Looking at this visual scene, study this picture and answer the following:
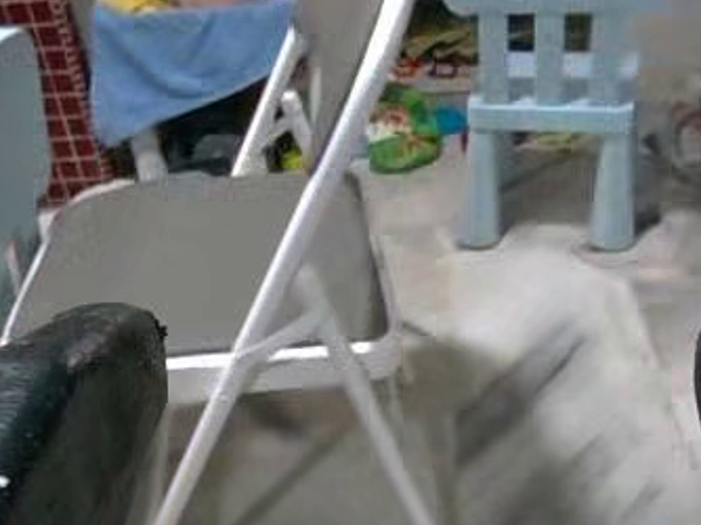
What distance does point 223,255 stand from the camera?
888 mm

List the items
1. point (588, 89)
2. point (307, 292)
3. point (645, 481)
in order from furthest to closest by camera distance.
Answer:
1. point (588, 89)
2. point (645, 481)
3. point (307, 292)

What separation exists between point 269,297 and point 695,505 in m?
0.65

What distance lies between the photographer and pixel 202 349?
29.75 inches

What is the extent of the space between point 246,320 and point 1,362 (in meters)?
0.65

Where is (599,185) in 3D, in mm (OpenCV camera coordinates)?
(426, -131, 1470)

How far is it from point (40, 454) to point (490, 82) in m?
1.41

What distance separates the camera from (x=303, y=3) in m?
0.93

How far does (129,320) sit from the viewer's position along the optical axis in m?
0.10

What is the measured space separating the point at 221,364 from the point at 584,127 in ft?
2.88

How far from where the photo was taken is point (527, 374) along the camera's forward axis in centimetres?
126.8

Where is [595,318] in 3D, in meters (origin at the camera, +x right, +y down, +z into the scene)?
(0.391, 0.089, 1.363)

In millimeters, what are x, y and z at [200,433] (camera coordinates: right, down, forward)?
(-135, 154, 770)

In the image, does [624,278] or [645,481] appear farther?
[624,278]

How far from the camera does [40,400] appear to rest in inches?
2.79

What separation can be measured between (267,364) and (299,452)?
0.46 meters

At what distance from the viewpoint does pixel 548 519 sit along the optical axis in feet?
3.41

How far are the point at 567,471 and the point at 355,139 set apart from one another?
25.37 inches

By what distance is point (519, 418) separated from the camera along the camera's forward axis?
46.94 inches

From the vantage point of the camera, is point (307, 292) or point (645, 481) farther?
point (645, 481)

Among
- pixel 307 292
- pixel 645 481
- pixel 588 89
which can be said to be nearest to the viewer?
pixel 307 292

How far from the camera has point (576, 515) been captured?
1.04m
